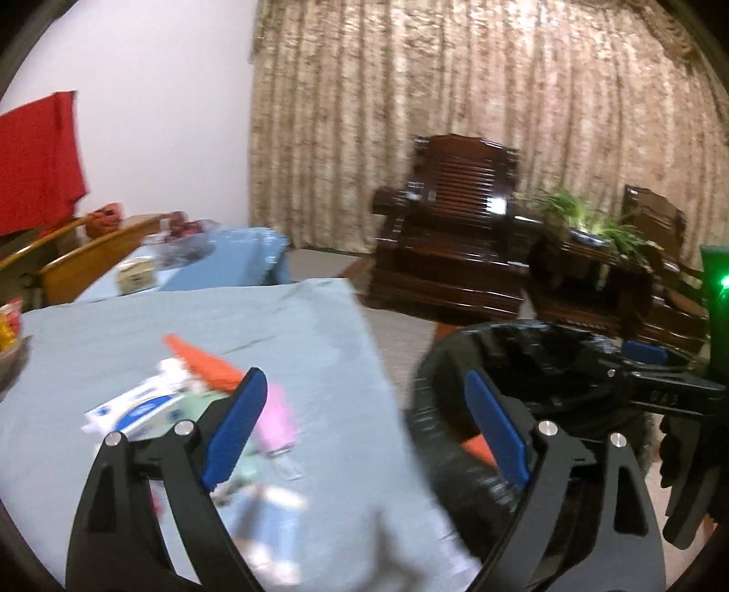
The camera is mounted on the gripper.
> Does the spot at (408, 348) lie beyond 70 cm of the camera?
Yes
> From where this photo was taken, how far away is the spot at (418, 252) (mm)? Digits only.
1295
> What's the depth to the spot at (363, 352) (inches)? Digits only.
14.0
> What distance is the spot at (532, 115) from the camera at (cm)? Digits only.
139.1
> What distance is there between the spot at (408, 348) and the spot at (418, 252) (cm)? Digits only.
44.9
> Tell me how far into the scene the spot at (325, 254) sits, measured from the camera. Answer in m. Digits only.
2.316
